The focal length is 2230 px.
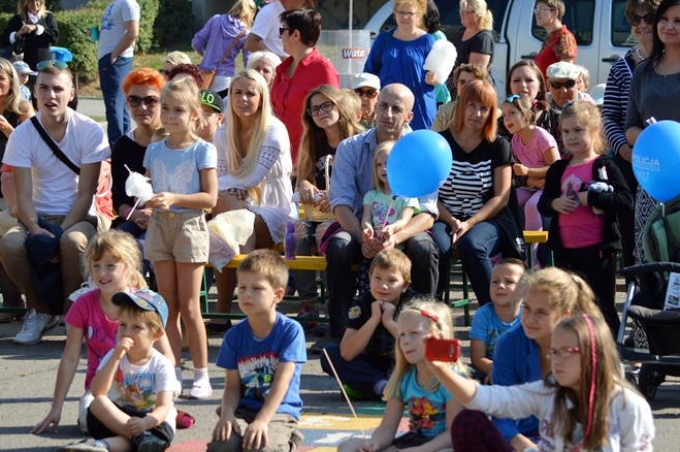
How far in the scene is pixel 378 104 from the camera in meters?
15.3

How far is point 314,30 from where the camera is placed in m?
18.8

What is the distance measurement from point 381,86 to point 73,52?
27.5 m

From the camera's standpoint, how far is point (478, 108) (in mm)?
15045

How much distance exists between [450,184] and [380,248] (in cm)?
117

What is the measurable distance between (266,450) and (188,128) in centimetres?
388

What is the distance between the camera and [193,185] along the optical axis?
14025 mm

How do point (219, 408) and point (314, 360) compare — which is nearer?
point (219, 408)

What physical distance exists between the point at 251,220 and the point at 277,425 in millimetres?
5131

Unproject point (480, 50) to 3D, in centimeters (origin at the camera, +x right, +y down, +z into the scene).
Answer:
(134, -168, 2128)

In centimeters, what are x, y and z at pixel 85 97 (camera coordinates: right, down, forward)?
(-529, -266, 4632)

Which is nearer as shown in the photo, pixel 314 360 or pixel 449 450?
pixel 449 450

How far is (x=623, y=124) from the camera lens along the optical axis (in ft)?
51.5

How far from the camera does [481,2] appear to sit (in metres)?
21.4

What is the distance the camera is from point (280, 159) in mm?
16078

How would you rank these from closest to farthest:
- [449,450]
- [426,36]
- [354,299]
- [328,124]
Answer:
[449,450] → [354,299] → [328,124] → [426,36]

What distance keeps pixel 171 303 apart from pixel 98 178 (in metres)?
2.63

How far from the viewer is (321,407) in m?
12.8

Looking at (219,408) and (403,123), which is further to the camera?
(403,123)

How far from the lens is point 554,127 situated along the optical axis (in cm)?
1881

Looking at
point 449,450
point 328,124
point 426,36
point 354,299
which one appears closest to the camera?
point 449,450

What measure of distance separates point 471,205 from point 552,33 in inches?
286

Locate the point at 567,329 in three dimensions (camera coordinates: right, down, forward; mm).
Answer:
(820, 374, 8019)
